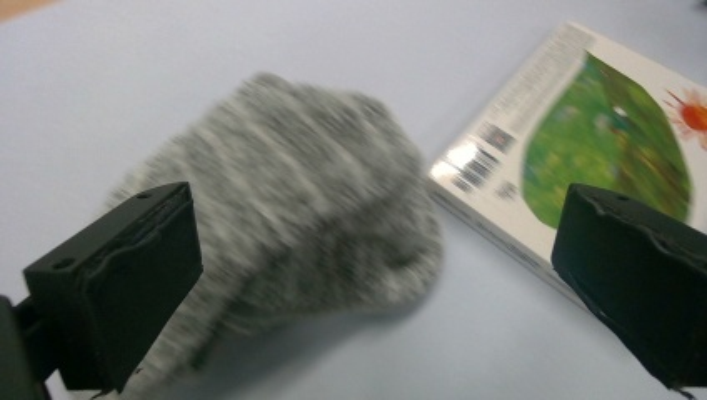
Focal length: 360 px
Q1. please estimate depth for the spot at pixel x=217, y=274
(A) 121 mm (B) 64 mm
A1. A

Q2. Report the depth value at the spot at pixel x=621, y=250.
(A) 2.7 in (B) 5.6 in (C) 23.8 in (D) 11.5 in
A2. A

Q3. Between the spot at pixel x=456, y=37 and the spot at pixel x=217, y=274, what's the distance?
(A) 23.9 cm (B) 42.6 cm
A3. A

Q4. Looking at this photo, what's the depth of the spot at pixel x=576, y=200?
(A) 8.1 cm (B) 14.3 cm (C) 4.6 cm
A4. A

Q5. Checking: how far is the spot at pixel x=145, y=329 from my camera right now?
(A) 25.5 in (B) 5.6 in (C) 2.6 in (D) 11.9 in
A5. C

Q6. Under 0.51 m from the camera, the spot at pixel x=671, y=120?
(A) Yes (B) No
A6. A

